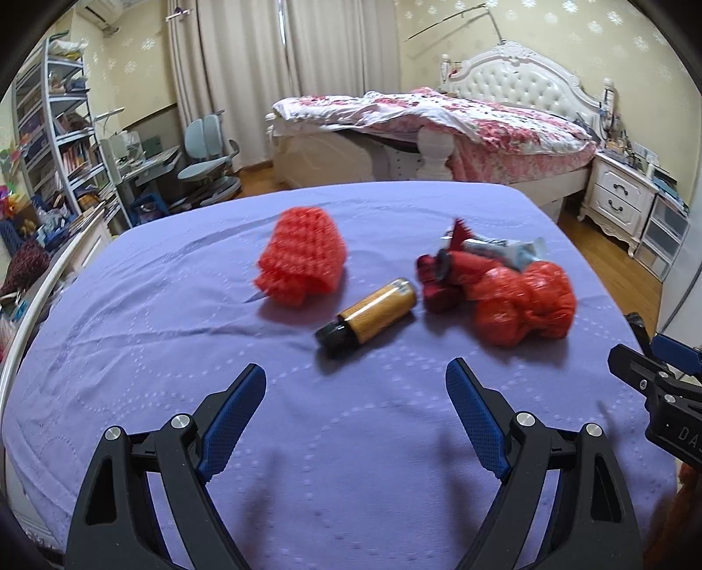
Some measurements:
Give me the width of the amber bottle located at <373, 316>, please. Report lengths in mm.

23 mm.

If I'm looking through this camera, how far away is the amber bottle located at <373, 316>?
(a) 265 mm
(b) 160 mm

(b) 160 mm

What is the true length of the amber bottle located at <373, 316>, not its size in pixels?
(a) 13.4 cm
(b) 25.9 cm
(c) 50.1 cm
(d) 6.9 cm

(d) 6.9 cm

